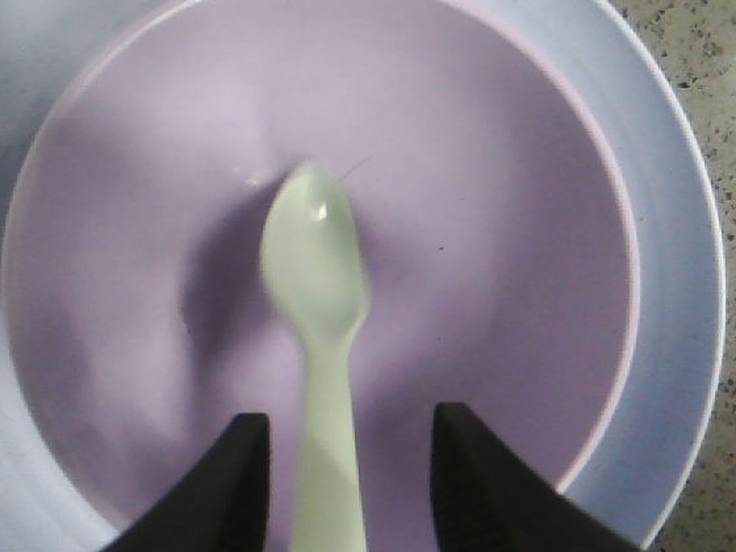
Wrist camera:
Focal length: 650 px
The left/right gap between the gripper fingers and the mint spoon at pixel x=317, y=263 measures 8 mm left.
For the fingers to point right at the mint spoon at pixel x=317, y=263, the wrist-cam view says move up.
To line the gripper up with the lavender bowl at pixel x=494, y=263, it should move 41 mm right and 12 mm up.
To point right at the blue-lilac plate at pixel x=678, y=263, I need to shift 98 mm right and 8 mm up.
